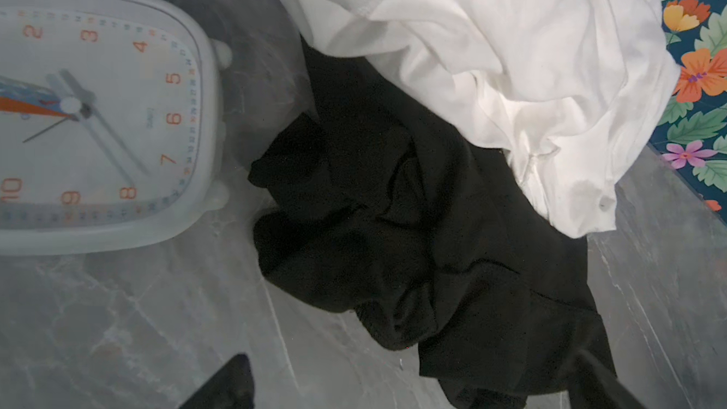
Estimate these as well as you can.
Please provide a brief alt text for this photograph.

Crumpled fabrics beside a clock

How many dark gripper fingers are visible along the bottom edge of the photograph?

Two gripper fingers are visible along the bottom edge.

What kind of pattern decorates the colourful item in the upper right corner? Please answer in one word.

Floral

What's the move from fingertips to the white rounded-square clock at <66, 106>, per gripper axis?

Left: 0.125 m, up: 0.047 m, forward: 0.067 m.

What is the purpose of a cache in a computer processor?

A cache stores frequently used data close to the processor so that it can be accessed more quickly.

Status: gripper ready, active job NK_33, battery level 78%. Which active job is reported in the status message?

The active job reported is NK_33.

